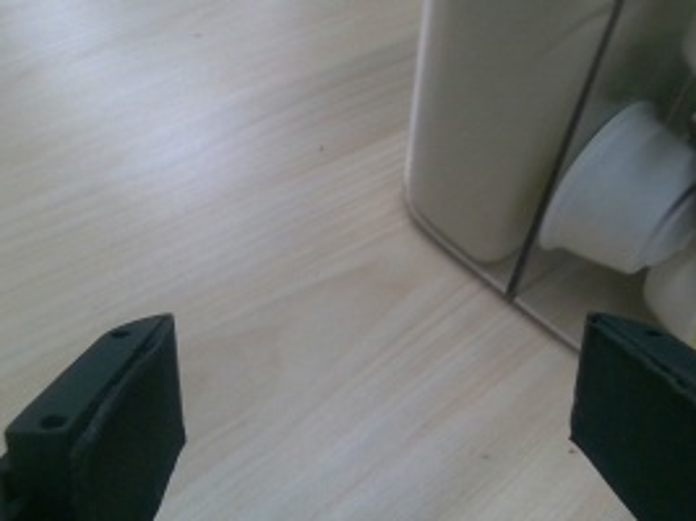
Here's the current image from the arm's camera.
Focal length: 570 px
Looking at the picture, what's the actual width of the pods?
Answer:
About 34 millimetres across.
